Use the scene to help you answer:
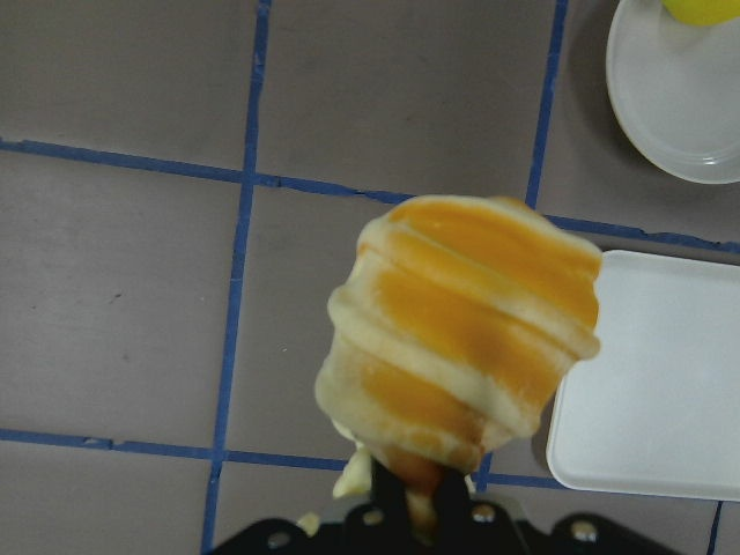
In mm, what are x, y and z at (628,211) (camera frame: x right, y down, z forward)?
(222, -55, 470)

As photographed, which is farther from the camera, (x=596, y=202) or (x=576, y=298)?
(x=596, y=202)

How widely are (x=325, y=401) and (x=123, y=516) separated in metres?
0.442

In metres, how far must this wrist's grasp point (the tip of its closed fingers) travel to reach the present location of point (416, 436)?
0.053

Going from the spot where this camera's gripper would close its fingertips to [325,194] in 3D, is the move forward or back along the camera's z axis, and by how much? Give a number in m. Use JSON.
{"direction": "forward", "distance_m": 0.284}

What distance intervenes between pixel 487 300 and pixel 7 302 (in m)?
0.452

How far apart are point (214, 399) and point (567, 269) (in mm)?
399

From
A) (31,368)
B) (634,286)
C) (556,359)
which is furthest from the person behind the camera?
(634,286)

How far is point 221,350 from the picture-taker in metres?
0.453

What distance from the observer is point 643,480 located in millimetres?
505

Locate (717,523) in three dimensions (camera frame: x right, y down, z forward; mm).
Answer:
(335, 245, 521)

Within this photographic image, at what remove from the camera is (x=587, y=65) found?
451 millimetres

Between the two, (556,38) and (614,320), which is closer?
(556,38)

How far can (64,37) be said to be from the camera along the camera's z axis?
409 millimetres

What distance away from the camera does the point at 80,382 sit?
1.460 ft

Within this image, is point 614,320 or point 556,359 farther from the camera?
point 614,320

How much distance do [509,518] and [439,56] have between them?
1.310ft

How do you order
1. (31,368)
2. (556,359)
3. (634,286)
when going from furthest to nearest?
1. (634,286)
2. (31,368)
3. (556,359)

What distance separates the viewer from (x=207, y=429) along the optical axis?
1.510 feet

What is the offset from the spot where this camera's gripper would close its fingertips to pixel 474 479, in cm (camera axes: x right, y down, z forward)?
(7.9, 12.8, 33.0)

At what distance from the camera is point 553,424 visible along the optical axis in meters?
0.484

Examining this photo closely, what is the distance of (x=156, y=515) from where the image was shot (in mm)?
466

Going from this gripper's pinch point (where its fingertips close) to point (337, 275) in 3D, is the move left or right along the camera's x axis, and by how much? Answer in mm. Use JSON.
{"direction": "left", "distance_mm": 45}

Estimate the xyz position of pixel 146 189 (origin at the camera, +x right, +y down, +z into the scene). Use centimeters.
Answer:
(-18.6, -6.8, 43.0)

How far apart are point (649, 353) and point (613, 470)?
115mm

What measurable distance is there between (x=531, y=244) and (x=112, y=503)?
0.478m

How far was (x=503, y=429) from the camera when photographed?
0.117 meters
